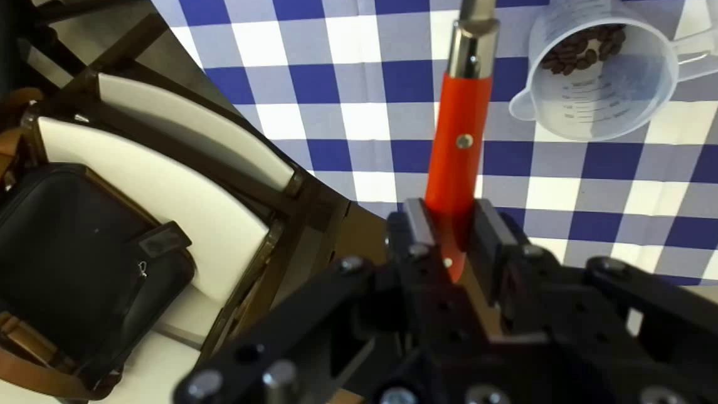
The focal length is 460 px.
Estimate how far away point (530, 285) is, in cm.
11.2
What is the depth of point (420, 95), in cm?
41.4
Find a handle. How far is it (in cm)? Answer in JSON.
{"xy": [465, 92], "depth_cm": 13.7}
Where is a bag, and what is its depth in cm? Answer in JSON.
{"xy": [75, 270], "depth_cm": 84.5}
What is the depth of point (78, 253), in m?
0.843
